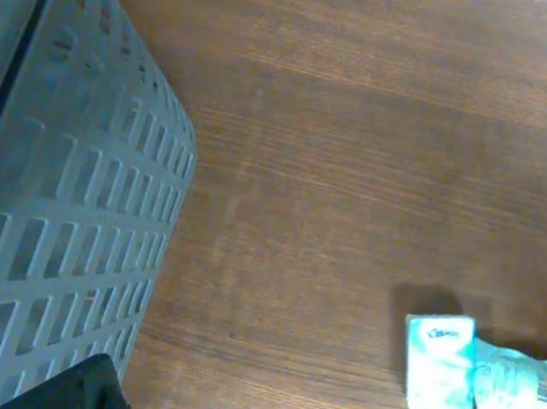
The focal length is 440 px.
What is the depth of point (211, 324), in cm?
38.4
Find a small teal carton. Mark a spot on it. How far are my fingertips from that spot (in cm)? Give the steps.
Where the fingertips would meet: at (332, 376), depth ≈ 9.5 cm
Small teal carton: at (442, 366), depth ≈ 34.2 cm
Forward = object depth - fingertip depth = 34.2 - 9.5 = 24.7 cm
Right of the fingertips ≈ 8.3 cm
Down from the fingertips ≈ 8.0 cm
Straight-line distance = sqrt(forward^2 + right^2 + down^2) = sqrt(24.7^2 + 8.3^2 + 8.0^2) = 27.3 cm
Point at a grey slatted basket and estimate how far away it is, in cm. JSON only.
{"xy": [26, 220], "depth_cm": 18.1}
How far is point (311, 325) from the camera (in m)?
0.383
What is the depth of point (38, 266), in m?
0.199
